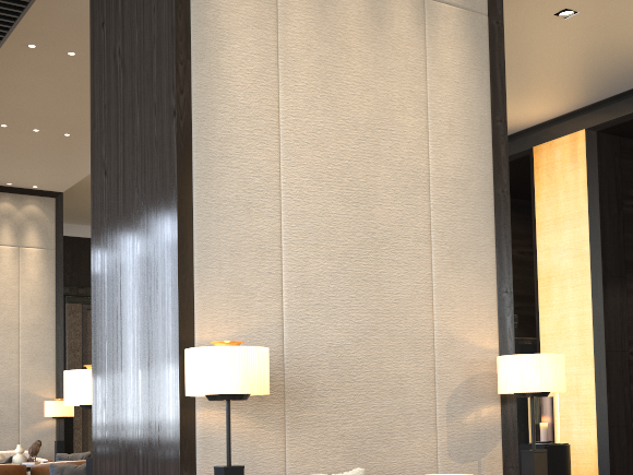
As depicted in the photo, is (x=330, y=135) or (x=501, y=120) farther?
(x=501, y=120)

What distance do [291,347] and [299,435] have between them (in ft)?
1.45

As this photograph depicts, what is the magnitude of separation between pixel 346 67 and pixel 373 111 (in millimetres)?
277

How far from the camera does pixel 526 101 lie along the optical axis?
420 inches

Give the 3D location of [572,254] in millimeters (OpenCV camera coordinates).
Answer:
(2908, 194, 10906)

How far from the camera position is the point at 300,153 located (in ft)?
16.7

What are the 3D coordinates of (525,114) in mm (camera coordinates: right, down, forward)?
(2375, -1390, 11102)

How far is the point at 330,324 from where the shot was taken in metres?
5.00

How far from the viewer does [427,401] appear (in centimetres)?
524

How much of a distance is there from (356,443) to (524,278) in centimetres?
940

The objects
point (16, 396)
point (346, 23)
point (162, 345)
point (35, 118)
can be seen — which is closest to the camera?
point (162, 345)

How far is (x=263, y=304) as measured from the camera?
4.83 m

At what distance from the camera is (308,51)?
5.22 m

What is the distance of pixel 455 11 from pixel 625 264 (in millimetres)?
5870

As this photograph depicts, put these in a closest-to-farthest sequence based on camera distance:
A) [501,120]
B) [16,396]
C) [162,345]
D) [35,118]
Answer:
[162,345] → [501,120] → [35,118] → [16,396]

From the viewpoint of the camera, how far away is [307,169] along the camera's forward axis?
5093 mm

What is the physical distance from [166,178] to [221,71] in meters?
0.61

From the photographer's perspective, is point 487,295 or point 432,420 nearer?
point 432,420

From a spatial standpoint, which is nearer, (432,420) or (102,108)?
(432,420)

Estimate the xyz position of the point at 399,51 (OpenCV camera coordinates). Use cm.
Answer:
(47, -103, 555)

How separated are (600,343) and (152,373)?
692 cm

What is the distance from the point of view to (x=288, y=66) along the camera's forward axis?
5143 millimetres

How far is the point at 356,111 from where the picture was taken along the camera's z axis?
532 centimetres
